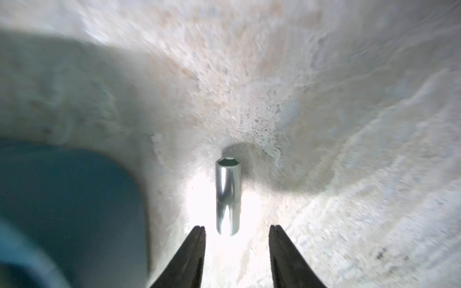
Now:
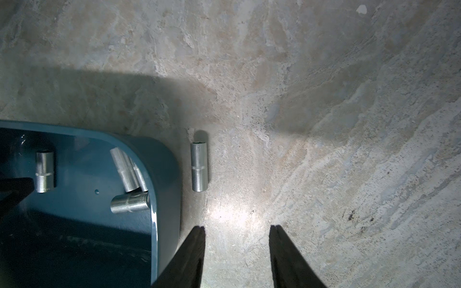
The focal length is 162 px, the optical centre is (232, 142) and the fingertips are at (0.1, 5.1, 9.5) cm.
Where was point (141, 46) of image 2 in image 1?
out of view
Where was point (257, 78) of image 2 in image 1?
[268, 55]
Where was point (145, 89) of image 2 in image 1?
[71, 65]
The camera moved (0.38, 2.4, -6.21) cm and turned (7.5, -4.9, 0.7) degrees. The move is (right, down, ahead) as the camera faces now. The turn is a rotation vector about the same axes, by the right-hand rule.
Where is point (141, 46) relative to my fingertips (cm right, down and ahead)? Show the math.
Match in image 1: out of view, so can't triangulate
Depth by eye ≈ 16.7 cm
Right of the camera ≈ -9.5 cm
Down from the camera ≈ -9.3 cm
From the fingertips = (right, down, depth) - fingertips = (-9.5, -9.3, 16.7) - (0.1, 5.1, 9.5) = (-9.6, -14.4, 7.2) cm
Would closing now pinch that exact spot? no
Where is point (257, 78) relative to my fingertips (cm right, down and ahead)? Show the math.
Match in image 1: (268, 55)
Lens distortion: small
Corrected for the turn = (268, 55) rotated by (-7.5, 4.9, -0.7) degrees = (279, 79)
Disparity in x = 279 - 257 = 22 px
Pixels from centre = 279 - 232 = 47 px
Depth = (focal length × move right - pixels from centre × move ahead) / disparity = (162 × 0.38 - 47 × (-6.21)) / 22 = (61.56 - (-291.87)) / 22 = 353.43 / 22 = 16.1 cm
Right of the camera ≈ 2.5 cm
Down from the camera ≈ -5.9 cm
From the fingertips = (right, down, depth) - fingertips = (2.5, -5.9, 16.1) - (0.1, 5.1, 9.5) = (2.4, -11.0, 6.6) cm
Would closing now pinch that exact spot? no
